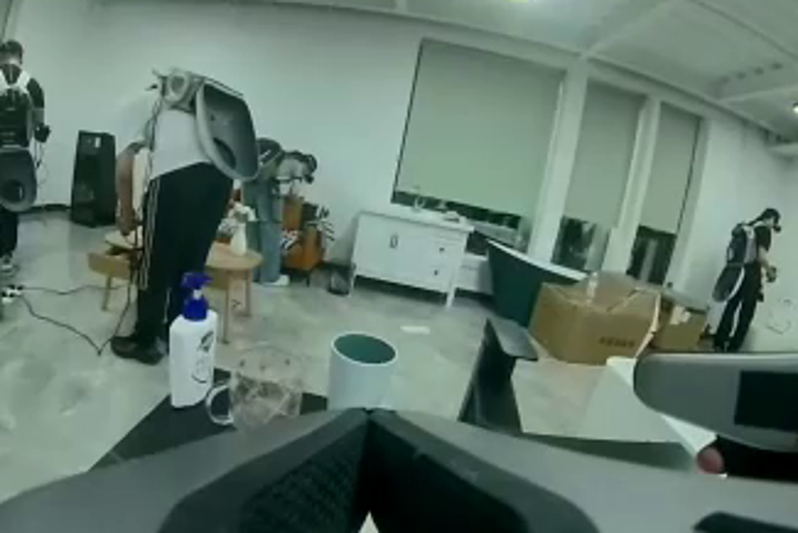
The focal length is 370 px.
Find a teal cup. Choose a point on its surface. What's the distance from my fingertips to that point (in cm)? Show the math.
Where the fingertips would meet: at (386, 403), depth ~ 11.0 cm
Teal cup: at (359, 372), depth ~ 39.1 cm
Ahead = object depth - fingertip depth = 39.1 - 11.0 = 28.1 cm
Right of the fingertips ~ -0.9 cm
Down from the fingertips ~ 9.9 cm
Distance = sqrt(ahead**2 + right**2 + down**2) = sqrt(28.1**2 + (-0.9)**2 + 9.9**2) = 29.8 cm
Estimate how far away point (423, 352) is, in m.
2.353
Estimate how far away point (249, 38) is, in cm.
361.2
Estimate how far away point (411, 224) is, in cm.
322.9
